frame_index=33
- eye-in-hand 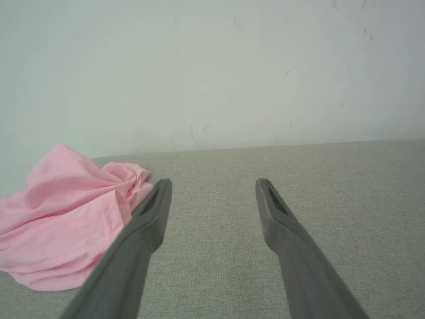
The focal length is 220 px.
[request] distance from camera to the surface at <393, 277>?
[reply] about 20.0 cm
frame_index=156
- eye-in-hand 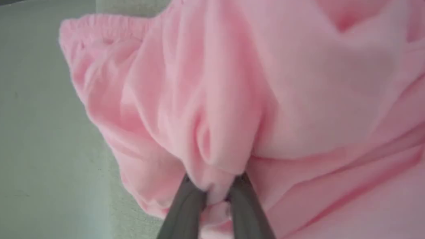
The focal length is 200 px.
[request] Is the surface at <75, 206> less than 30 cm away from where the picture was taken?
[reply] no
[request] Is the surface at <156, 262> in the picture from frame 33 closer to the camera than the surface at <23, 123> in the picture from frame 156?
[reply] yes
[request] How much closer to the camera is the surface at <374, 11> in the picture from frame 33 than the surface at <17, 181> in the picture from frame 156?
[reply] 26.6 cm
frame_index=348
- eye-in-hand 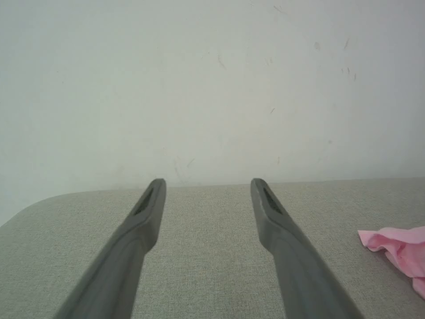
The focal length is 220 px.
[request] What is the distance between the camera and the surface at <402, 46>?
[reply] about 43.9 cm
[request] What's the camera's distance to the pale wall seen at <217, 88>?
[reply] about 47.4 cm
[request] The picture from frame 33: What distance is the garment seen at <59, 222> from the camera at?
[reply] about 26.1 cm
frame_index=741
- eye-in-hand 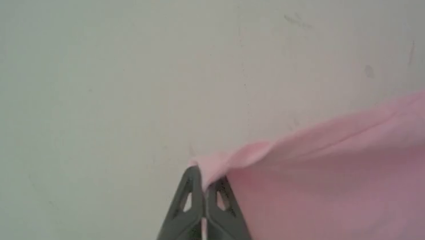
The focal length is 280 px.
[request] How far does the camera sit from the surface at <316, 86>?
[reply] about 25.6 cm
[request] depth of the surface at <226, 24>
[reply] about 21.5 cm
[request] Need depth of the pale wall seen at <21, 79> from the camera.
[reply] about 18.5 cm
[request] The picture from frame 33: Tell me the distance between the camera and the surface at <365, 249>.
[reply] about 22.5 cm
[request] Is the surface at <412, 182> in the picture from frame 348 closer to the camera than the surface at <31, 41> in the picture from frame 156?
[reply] yes
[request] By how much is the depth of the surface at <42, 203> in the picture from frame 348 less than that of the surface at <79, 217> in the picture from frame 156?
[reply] 18.1 cm
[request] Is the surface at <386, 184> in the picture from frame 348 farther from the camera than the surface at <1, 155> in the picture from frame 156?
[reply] no
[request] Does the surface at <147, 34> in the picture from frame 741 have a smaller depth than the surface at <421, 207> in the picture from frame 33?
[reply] yes
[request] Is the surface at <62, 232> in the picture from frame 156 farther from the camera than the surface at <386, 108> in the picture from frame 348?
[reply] yes
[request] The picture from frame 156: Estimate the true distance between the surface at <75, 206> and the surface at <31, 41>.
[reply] about 52.1 cm
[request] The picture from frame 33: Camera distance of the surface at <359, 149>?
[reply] about 37.9 cm
